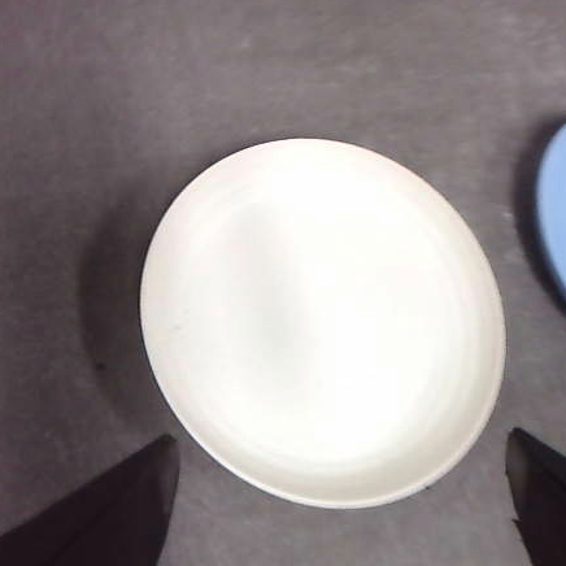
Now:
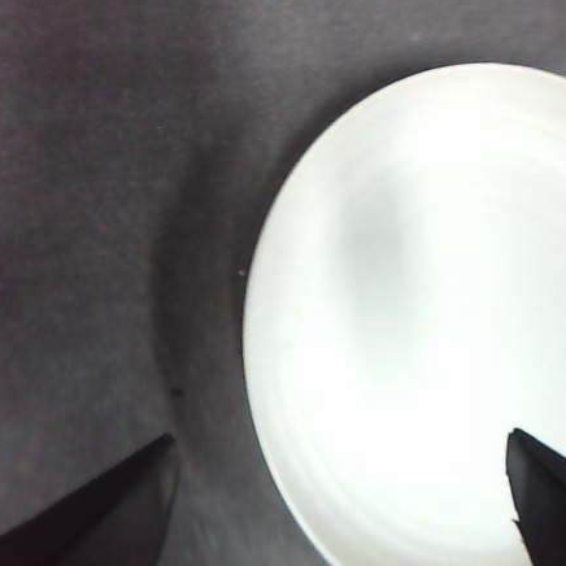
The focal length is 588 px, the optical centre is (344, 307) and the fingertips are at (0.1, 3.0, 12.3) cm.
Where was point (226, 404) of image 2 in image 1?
[137, 373]
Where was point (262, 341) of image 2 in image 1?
[157, 325]
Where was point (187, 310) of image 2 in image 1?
[105, 312]
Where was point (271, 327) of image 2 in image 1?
[163, 316]
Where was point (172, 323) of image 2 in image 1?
[94, 321]
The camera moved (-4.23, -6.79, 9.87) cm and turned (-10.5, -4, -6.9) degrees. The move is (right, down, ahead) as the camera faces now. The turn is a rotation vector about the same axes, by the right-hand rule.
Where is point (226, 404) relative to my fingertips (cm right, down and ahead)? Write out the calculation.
Match in image 1: (137, 373)
Lens distortion: small
Corrected for the turn = (137, 373) rotated by (10.5, 4, 6.9) degrees = (182, 242)
Disparity in y = 242 - 404 = -162 px
Pixels from centre = 242 - 307 = -65 px
Depth = (focal length * move down - pixels from centre * move ahead) / disparity = (588 * (-6.79) - (-65) * 9.87) / (-162) = (-3992.52 - (-641.55)) / (-162) = -3350.97 / (-162) = 20.7 cm
Right of the camera = (x - centre x) * depth / focal length = (226 - 344) * 20.7 / 588 = -4.2 cm
Down from the camera = (y - centre y) * depth / focal length = (404 - 307) * 20.7 / 588 = 3.4 cm
Offset = (right, down, depth) - fingertips = (-4.2, 3.4, 20.7) - (0.1, 3.0, 12.3) = (-4.3, 0.4, 8.4) cm
Would closing now pinch that exact spot? no
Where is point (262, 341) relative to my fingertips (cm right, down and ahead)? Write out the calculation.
Match in image 1: (157, 325)
Lens distortion: small
Corrected for the turn = (157, 325) rotated by (10.5, 4, 6.9) degrees = (205, 197)
Disparity in y = 197 - 341 = -144 px
Pixels from centre = 197 - 307 = -110 px
Depth = (focal length * move down - pixels from centre * move ahead) / disparity = (588 * (-6.79) - (-110) * 9.87) / (-144) = (-3992.52 - (-1085.7)) / (-144) = -2906.82 / (-144) = 20.2 cm
Right of the camera = (x - centre x) * depth / focal length = (262 - 344) * 20.2 / 588 = -2.8 cm
Down from the camera = (y - centre y) * depth / focal length = (341 - 307) * 20.2 / 588 = 1.2 cm
Offset = (right, down, depth) - fingertips = (-2.8, 1.2, 20.2) - (0.1, 3.0, 12.3) = (-2.9, -1.8, 7.9) cm
Would closing now pinch that exact spot? no
